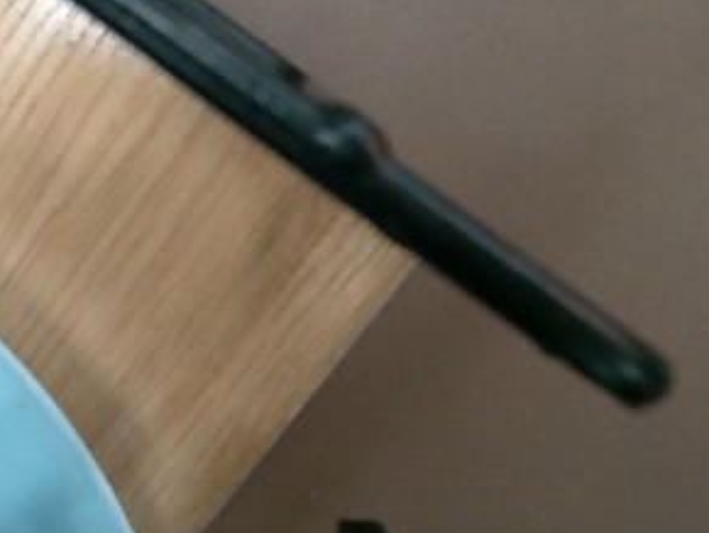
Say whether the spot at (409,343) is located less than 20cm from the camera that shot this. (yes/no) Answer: No
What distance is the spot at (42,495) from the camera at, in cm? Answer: 15cm
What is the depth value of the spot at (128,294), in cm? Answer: 15cm
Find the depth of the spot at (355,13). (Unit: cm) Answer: 30cm
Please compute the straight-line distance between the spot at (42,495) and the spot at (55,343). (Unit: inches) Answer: 1in
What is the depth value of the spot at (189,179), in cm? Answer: 15cm
